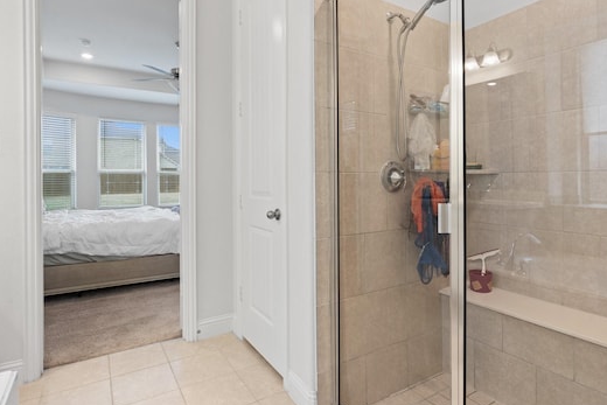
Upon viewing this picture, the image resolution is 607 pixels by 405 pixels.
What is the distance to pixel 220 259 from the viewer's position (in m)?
2.55

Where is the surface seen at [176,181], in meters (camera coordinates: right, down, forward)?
(-2.47, -0.42, 6.94)

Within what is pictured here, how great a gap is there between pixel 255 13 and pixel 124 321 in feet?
8.02

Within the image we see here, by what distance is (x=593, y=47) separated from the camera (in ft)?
4.77

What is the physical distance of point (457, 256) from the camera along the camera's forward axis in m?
1.26

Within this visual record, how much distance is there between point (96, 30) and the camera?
13.0 ft

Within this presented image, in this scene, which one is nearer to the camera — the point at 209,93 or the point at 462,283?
the point at 462,283

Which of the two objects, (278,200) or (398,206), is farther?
(278,200)

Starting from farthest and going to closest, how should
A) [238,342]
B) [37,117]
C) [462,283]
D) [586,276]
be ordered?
[238,342], [37,117], [586,276], [462,283]

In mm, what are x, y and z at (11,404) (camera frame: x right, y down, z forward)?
(-864, 595, 1069)

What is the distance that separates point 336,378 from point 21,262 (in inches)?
70.8

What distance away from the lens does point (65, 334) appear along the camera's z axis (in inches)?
101

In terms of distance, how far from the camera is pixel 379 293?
1.64 metres

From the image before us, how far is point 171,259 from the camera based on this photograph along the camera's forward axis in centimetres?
387

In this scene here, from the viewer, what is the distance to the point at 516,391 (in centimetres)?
159

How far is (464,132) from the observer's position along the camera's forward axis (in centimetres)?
122

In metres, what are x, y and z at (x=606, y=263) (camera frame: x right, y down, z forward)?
(1.24, 0.25, 1.47)

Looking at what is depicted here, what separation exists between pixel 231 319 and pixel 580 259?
2095mm

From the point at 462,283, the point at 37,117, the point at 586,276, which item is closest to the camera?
the point at 462,283

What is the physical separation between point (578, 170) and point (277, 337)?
5.39 feet

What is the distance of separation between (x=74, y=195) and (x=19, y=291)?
459 cm

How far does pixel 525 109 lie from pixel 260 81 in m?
1.40
